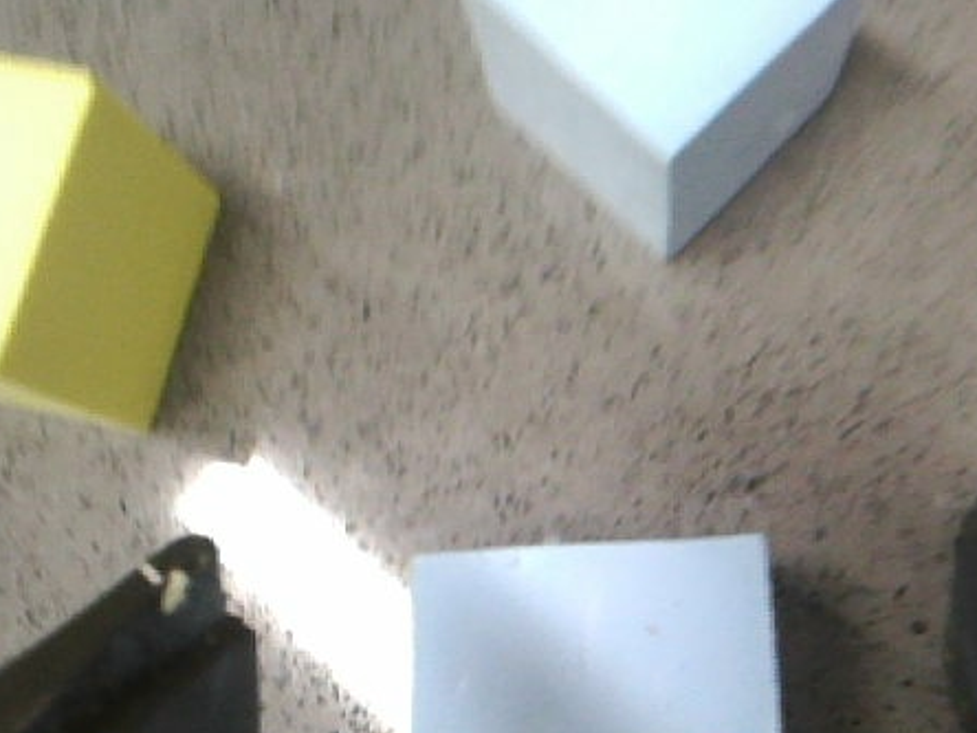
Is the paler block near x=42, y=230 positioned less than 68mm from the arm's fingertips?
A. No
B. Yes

A.

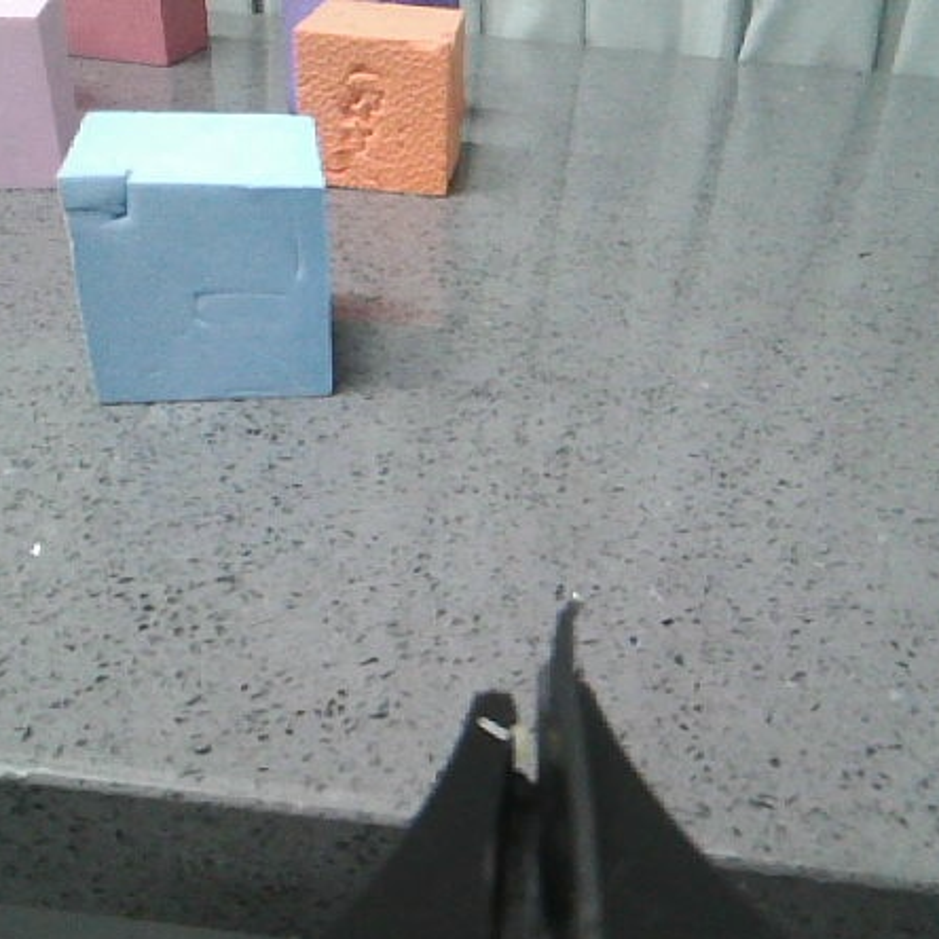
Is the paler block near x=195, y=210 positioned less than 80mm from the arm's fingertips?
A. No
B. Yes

A.

